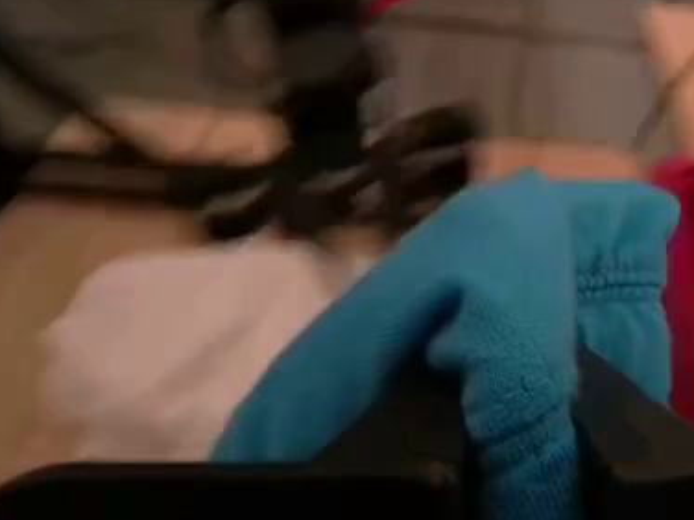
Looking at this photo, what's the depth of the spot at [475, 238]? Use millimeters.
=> 86 mm.
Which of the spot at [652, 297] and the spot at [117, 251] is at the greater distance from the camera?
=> The spot at [117, 251].
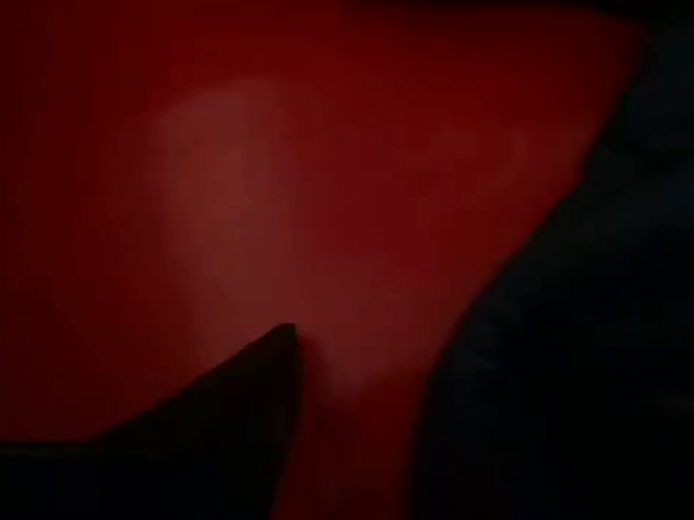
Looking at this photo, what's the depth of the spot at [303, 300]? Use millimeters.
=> 108 mm.
